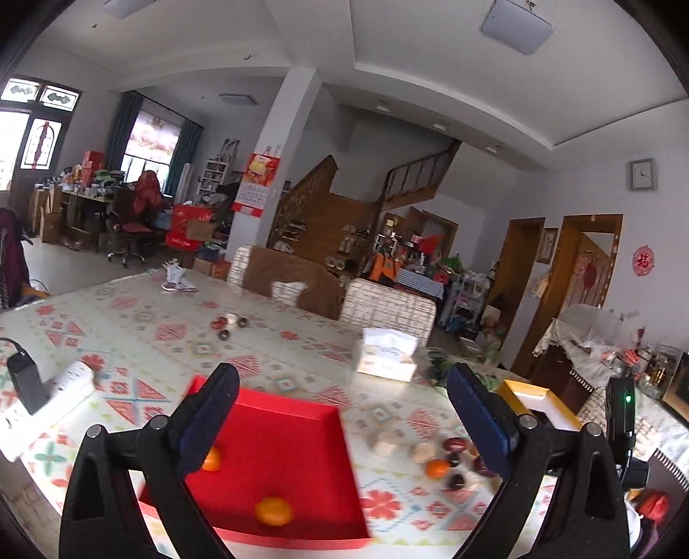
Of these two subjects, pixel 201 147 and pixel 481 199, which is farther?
pixel 201 147

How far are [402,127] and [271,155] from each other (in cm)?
366.0

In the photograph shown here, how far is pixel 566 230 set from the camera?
87.62 inches

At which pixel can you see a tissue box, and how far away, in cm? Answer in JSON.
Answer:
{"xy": [385, 354], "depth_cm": 60.2}

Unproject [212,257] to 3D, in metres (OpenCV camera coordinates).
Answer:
(-1.365, -0.341, 2.518)

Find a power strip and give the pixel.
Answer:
(50, 406)

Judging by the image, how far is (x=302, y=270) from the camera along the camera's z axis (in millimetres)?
1098

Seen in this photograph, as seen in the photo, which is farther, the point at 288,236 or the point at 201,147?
the point at 201,147

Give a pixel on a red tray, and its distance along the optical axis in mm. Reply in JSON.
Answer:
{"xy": [297, 434], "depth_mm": 349}

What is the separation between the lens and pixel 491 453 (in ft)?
0.207

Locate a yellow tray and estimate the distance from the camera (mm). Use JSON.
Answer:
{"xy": [538, 403], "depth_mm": 629}

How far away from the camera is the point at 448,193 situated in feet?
15.109

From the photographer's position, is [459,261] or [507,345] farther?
[459,261]

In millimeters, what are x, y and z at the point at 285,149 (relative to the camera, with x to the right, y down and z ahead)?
(-627, -1511, 2515)

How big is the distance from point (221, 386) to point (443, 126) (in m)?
4.248

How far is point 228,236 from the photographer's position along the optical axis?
9.028 ft

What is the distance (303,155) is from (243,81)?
1.936 meters

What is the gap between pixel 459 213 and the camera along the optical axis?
4759 mm

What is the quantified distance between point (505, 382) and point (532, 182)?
406.2 centimetres

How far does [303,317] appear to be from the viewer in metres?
0.835

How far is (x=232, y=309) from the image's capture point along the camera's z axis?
0.712m
